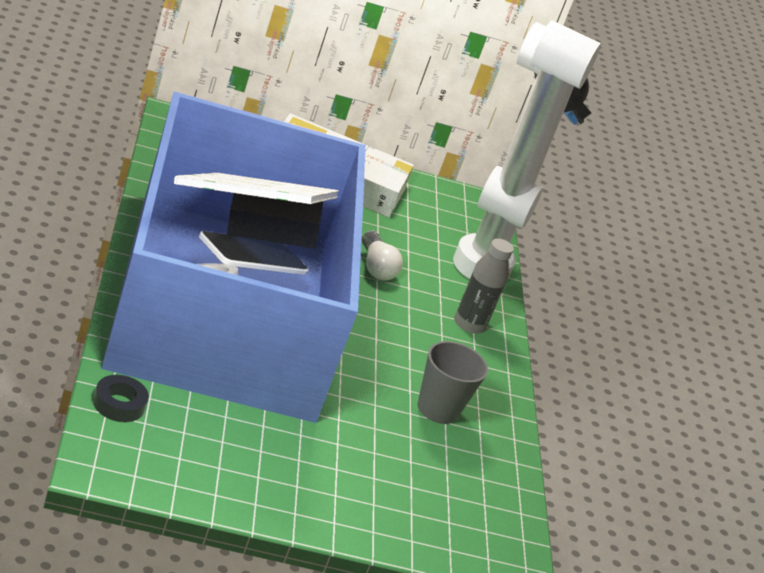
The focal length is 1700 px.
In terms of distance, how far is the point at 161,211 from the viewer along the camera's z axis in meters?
2.267

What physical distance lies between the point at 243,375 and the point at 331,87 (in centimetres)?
81.6

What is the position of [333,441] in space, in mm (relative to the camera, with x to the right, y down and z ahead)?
(-58, 182, 1995)

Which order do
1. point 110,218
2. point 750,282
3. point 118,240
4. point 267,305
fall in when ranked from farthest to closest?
point 750,282 → point 110,218 → point 118,240 → point 267,305

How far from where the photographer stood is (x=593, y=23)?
5.313 metres

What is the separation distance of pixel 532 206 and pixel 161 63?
0.688 meters

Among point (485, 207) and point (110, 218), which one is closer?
point (485, 207)

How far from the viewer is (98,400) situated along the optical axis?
1.906 meters

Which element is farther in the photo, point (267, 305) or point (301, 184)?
point (301, 184)

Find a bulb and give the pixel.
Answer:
(381,257)

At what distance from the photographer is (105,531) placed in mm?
2903

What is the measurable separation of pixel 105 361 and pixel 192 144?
0.384 m

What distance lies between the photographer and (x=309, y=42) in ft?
8.617

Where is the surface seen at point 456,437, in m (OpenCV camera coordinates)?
(0.091, 0.184, 2.073)

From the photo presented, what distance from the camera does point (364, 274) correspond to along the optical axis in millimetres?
2298

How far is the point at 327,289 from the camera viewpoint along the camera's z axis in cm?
215.7

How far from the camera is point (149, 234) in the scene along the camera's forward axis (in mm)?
2215

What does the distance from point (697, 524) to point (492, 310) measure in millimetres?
1343

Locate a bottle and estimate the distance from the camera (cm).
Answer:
(485, 288), 222.4 cm
